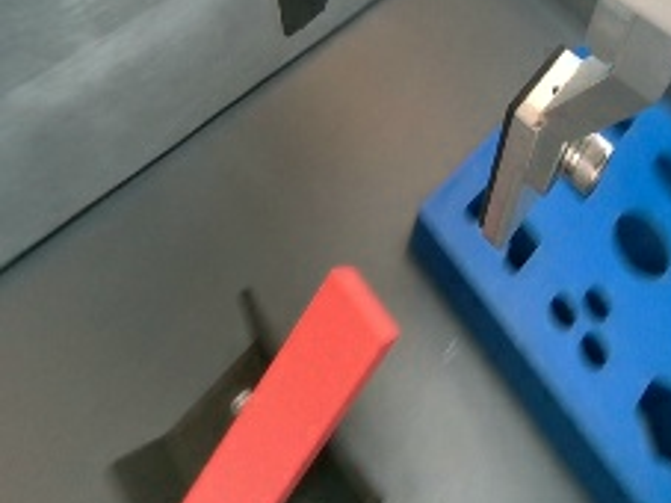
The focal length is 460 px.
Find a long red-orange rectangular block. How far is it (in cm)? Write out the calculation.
Location: (344, 332)
Edge pixels: (248, 401), (320, 449)
Span in pixels = √((320 - 248)² + (449 - 401)²) = 87 px
Physical span ≈ 4.5 cm
Distance = focal length × physical span / span in pixels = 460 × 4.5 / 87 = 23.8 cm
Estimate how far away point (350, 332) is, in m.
0.235
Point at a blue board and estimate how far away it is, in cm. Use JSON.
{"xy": [625, 318], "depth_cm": 31.7}
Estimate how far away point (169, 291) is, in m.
0.346
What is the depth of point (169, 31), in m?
0.384
